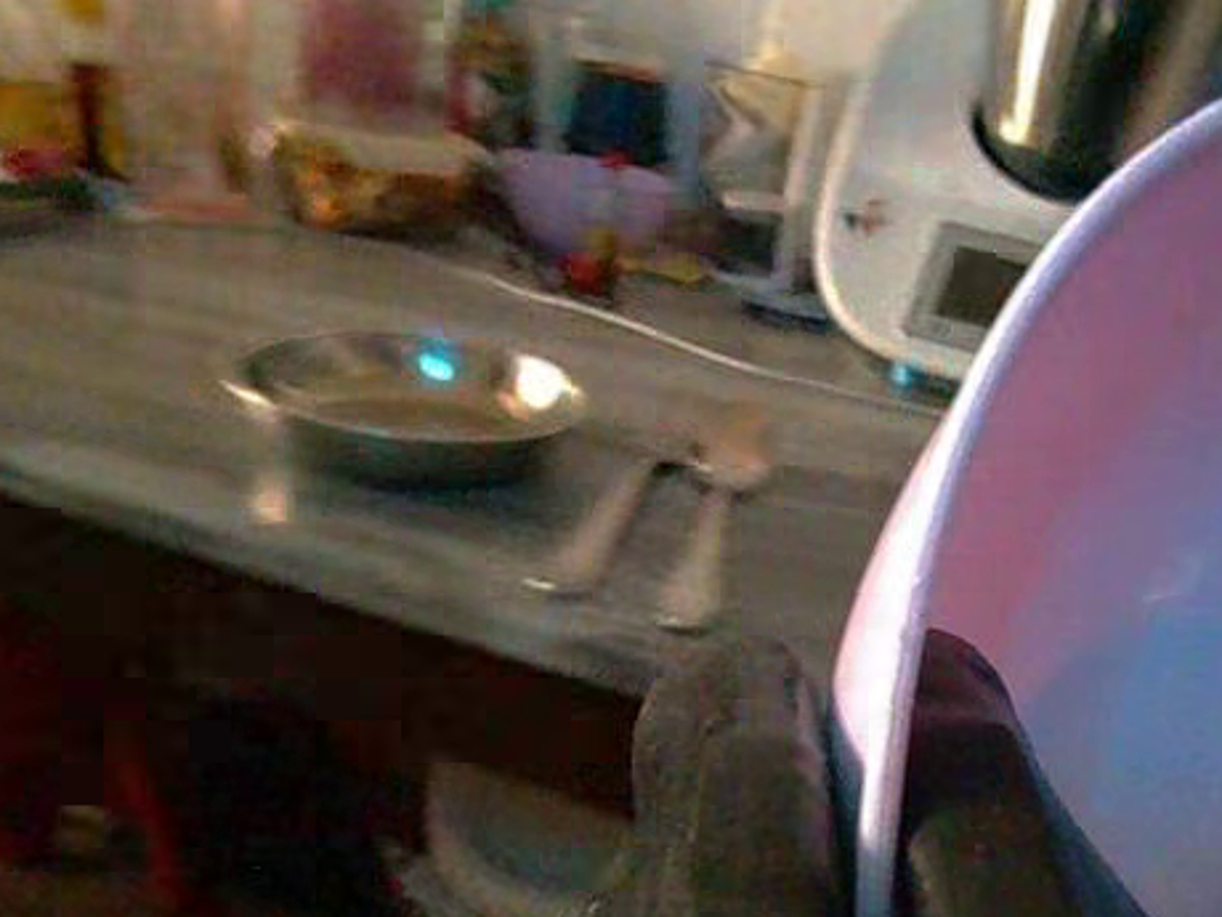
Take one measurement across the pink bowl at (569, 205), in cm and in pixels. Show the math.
True size: about 12.7 cm
Endpoints: (508, 198), (664, 217)
Apparent size = sqrt((664 - 508)^2 + (217 - 198)^2) = 157 px
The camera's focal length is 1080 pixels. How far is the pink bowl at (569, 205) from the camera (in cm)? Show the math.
Depth = focal length * true size / apparent size = 1080 * 12.7 / 157 = 87.4 cm
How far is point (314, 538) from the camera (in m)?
0.386
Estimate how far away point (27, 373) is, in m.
0.486
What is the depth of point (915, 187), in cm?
67.9
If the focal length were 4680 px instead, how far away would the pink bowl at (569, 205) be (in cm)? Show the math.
Depth = focal length * true size / apparent size = 4680 * 12.7 / 157 = 378.6 cm
